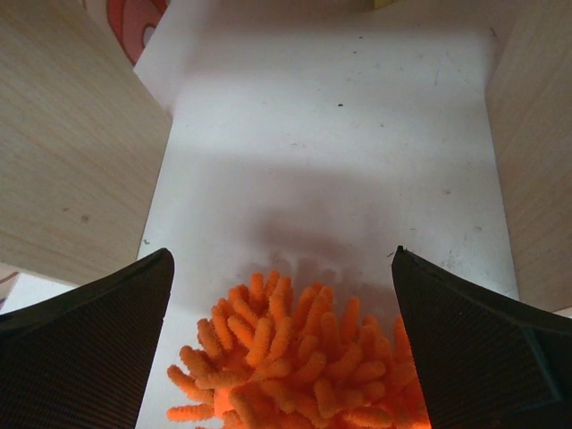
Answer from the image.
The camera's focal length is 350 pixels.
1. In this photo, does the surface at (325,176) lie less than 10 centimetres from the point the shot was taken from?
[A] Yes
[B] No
[B]
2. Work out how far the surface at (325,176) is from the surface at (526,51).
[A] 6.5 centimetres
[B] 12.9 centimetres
[B]
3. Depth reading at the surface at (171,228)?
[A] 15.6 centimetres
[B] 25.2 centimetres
[B]
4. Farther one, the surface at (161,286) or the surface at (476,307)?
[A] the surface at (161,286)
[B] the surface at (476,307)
[A]
